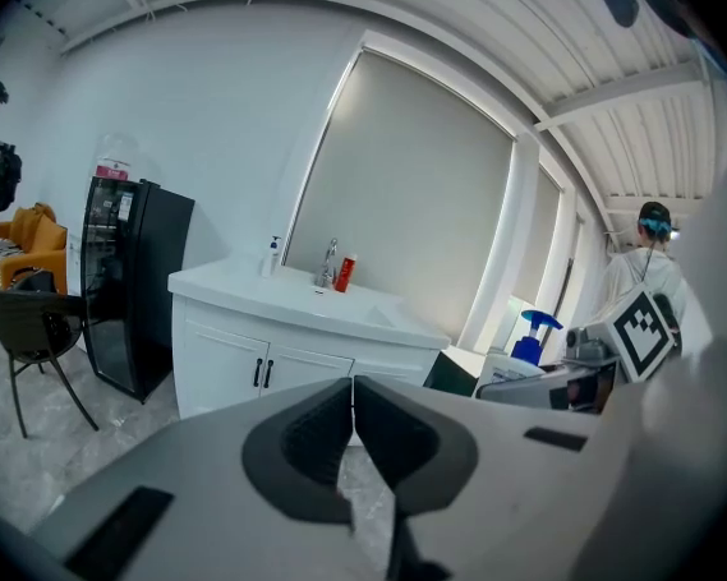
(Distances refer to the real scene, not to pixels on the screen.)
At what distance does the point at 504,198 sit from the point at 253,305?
209.2 centimetres

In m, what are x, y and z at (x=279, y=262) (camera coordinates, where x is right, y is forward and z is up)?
(-0.505, 1.087, 0.167)

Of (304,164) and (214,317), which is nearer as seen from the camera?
(214,317)

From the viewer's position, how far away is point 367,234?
3.987ft

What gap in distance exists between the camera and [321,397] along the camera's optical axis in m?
0.082

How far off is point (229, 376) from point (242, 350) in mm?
127

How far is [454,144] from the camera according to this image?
1212mm

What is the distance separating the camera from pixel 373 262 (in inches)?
50.29

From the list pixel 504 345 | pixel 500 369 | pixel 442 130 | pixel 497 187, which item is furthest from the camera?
pixel 504 345

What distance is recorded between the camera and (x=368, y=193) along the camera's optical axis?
45.12 inches

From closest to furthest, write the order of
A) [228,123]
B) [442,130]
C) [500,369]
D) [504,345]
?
[500,369]
[228,123]
[442,130]
[504,345]

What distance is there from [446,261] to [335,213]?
0.918 m

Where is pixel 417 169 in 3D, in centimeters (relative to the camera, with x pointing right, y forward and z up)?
(38.3, 118.8, 84.5)

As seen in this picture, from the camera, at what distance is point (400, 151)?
1124 mm

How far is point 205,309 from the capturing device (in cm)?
49.0

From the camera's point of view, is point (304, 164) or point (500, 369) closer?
point (500, 369)

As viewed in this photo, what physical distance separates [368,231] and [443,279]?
725 mm

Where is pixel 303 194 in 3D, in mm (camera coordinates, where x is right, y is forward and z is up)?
(-356, 1042, 573)

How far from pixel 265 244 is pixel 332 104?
3.198 ft

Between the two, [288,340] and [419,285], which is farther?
[419,285]

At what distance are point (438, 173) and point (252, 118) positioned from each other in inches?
50.15

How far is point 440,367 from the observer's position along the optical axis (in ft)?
3.288

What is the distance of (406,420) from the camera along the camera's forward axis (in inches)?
2.70
